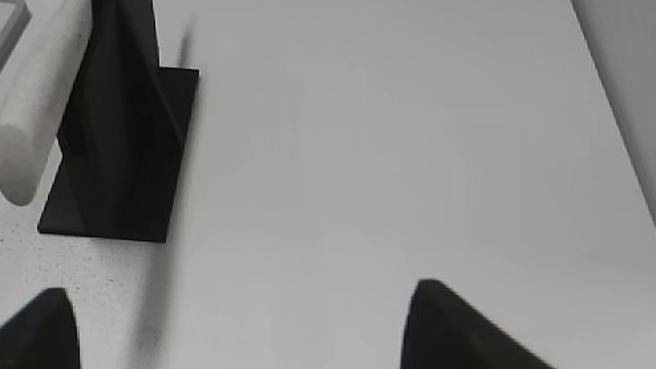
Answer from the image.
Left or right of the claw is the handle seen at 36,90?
left
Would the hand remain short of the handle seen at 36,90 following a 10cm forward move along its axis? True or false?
true
